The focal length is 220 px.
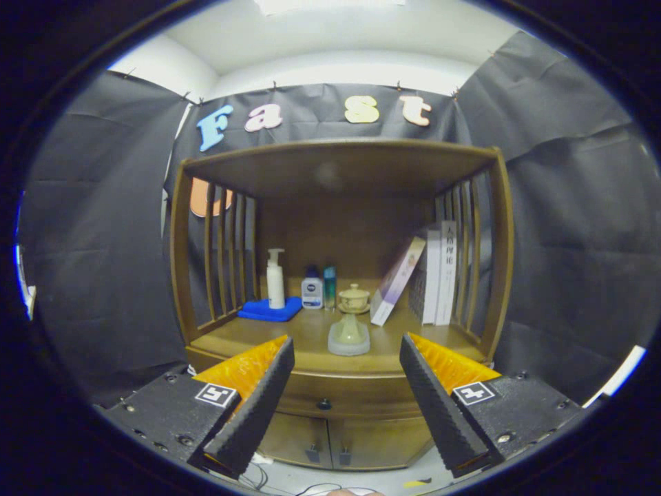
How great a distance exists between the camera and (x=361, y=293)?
558mm

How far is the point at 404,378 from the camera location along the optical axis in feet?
0.83

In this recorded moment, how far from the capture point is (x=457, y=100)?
3.038ft

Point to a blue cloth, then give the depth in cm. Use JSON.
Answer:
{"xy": [266, 313], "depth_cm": 51.2}

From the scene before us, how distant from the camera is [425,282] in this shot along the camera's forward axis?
1.455 feet

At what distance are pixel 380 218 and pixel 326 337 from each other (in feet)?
1.26

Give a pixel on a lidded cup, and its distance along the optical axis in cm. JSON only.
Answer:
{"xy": [354, 298], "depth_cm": 54.1}

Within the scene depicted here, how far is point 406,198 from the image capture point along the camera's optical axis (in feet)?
1.91

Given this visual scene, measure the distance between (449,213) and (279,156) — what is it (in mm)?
388

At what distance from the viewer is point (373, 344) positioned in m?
0.38

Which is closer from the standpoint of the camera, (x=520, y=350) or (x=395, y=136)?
(x=520, y=350)

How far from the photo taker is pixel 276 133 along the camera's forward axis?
3.219ft

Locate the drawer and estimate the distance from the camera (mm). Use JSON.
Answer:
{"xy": [342, 397], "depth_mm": 264}

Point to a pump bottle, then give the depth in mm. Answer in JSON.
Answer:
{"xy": [276, 280], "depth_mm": 580}

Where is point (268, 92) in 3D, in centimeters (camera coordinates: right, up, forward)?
(-41.2, 109.1, 98.4)

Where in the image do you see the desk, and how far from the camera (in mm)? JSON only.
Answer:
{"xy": [308, 341], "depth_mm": 396}

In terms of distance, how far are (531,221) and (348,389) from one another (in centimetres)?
90.7

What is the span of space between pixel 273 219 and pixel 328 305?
13.08 inches

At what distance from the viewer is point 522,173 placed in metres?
0.61

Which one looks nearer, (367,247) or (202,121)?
(367,247)

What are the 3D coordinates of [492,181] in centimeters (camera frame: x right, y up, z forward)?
(26.7, 13.0, 28.0)

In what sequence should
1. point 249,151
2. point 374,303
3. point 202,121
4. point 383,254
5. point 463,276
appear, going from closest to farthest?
1. point 249,151
2. point 463,276
3. point 374,303
4. point 383,254
5. point 202,121
